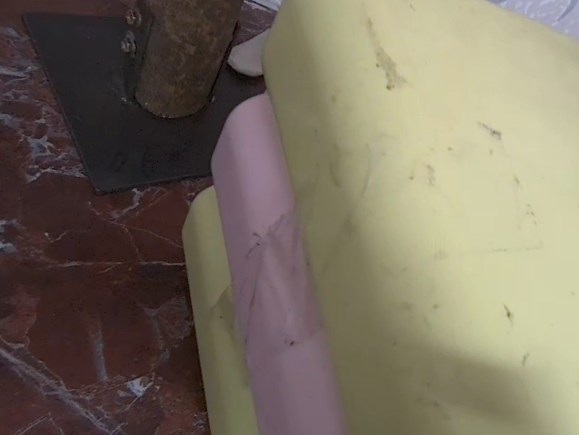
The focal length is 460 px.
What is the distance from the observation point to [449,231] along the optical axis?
126 millimetres

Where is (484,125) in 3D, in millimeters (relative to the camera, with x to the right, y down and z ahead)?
(68, -31, 152)

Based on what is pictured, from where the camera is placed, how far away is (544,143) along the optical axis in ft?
0.540

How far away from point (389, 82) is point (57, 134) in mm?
277

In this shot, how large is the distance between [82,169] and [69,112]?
1.62 inches

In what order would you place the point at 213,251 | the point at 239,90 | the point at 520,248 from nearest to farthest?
the point at 520,248
the point at 213,251
the point at 239,90

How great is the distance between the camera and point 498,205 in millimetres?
137

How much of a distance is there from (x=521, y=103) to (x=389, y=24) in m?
0.063

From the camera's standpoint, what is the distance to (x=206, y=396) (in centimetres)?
28.1

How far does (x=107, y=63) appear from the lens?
39.8 centimetres

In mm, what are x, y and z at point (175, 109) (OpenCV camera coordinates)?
(-77, -74, 382)

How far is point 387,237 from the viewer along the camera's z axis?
13.0 centimetres

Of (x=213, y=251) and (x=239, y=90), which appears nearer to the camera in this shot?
(x=213, y=251)

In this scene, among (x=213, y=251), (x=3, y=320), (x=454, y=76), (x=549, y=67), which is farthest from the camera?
(x=3, y=320)

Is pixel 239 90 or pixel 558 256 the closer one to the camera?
pixel 558 256

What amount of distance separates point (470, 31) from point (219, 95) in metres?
0.276

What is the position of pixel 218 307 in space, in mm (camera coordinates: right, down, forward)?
(-33, 44, 262)

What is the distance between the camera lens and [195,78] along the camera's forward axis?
36.1cm

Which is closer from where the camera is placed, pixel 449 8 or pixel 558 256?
pixel 558 256

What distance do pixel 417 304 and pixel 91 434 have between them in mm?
226

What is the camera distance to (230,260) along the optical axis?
233 millimetres

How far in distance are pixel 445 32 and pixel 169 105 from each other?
25.2 centimetres

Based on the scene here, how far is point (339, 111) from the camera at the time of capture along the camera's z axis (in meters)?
0.147
